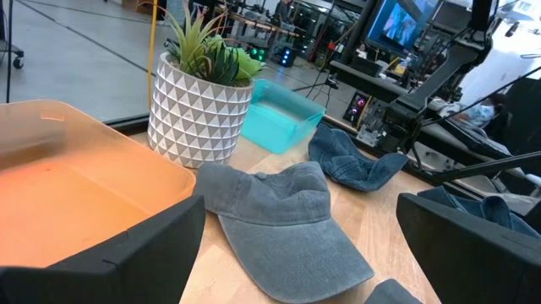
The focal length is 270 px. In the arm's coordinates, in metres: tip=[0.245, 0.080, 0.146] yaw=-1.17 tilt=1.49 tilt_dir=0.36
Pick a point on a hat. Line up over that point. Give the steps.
Hat: at (303, 262)
Where the gripper would land: below the picture
Error right in the picture ≈ 0.066 m
Error up in the picture ≈ 0.100 m
Picture right, in the arm's axes = (cos(yaw), sin(yaw)) = (cos(-1.17), sin(-1.17)) = (0.390, -0.921)
Picture up, in the arm's axes = (-sin(yaw), cos(yaw)) = (0.921, 0.390)
Move = error right × picture right + error up × picture up = 0.066 × (0.390, -0.921) + 0.100 × (0.921, 0.390) = (0.118, -0.022) m
New position = tip + move = (0.245, 0.080) + (0.118, -0.022) = (0.363, 0.058) m
Length of the move = √(0.118² + (-0.022)²) = 0.120 m
Lined up already (within 0.02 m)? 0.120 ≥ 0.02, so no
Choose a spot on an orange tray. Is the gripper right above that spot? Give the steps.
Orange tray: at (87, 182)
Where the gripper would land: below the picture
Error right in the picture ≈ -0.162 m
Error up in the picture ≈ 0.156 m
Picture right, in the arm's axes = (cos(yaw), sin(yaw)) = (cos(-1.17), sin(-1.17)) = (0.390, -0.921)
Picture up, in the arm's axes = (-sin(yaw), cos(yaw)) = (0.921, 0.390)
Move = error right × picture right + error up × picture up = -0.162 × (0.390, -0.921) + 0.156 × (0.921, 0.390) = (0.080, 0.210) m
New position = tip + move = (0.245, 0.080) + (0.080, 0.210) = (0.325, 0.290) m
Length of the move = √(0.080² + 0.210²) = 0.225 m
Lined up (within 0.02 m)? 0.225 ≥ 0.02, so no
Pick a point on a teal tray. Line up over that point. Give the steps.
Teal tray: at (275, 129)
Where the gripper would land: below the picture
Error right in the picture ≈ 0.033 m
Error up in the picture ≈ 0.380 m
Picture right, in the arm's axes = (cos(yaw), sin(yaw)) = (cos(-1.17), sin(-1.17)) = (0.390, -0.921)
Picture up, in the arm's axes = (-sin(yaw), cos(yaw)) = (0.921, 0.390)
Move = error right × picture right + error up × picture up = 0.033 × (0.390, -0.921) + 0.380 × (0.921, 0.390) = (0.363, 0.118) m
New position = tip + move = (0.245, 0.080) + (0.363, 0.118) = (0.608, 0.198) m
Length of the move = √(0.363² + 0.118²) = 0.382 m
Lined up already (within 0.02 m)? 0.382 ≥ 0.02, so no
